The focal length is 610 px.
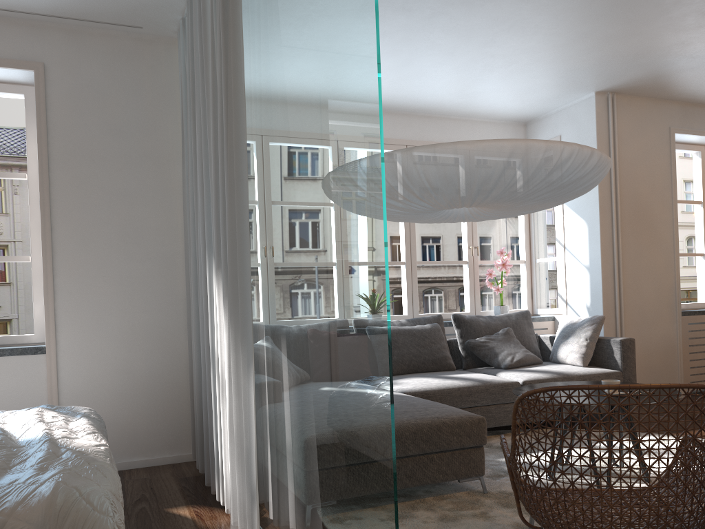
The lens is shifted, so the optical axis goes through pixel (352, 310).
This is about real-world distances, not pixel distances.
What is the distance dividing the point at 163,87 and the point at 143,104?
0.59 ft

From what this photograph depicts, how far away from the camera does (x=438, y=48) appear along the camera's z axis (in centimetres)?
433

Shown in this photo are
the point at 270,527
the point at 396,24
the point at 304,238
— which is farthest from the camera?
the point at 396,24

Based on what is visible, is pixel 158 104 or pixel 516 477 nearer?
pixel 516 477

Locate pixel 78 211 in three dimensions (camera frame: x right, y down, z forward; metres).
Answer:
(-1.71, -0.61, 3.79)

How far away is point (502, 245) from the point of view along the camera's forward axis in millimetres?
53488

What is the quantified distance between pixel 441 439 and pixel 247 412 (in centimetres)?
105

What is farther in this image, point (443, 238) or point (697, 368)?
point (443, 238)

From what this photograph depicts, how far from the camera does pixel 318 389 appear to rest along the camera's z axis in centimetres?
191

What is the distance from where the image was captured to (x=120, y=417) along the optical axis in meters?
3.87

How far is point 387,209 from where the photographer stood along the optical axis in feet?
10.1

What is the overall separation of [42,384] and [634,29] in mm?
4499

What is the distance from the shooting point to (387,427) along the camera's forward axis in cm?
144

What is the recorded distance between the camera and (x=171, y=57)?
4.01 m

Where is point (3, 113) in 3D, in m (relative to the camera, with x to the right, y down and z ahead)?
(-31.14, -17.52, 54.37)

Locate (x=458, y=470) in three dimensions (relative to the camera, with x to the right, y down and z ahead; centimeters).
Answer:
(52, 79, 301)

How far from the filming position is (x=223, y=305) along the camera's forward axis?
2652 mm

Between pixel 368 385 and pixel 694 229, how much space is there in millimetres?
51677

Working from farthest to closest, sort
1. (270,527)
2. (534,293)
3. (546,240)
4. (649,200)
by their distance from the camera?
(546,240) → (534,293) → (649,200) → (270,527)

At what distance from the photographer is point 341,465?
1744 millimetres

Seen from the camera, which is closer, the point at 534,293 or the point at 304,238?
the point at 304,238

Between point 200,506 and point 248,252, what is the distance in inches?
56.8

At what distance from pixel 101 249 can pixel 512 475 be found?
2.91 m
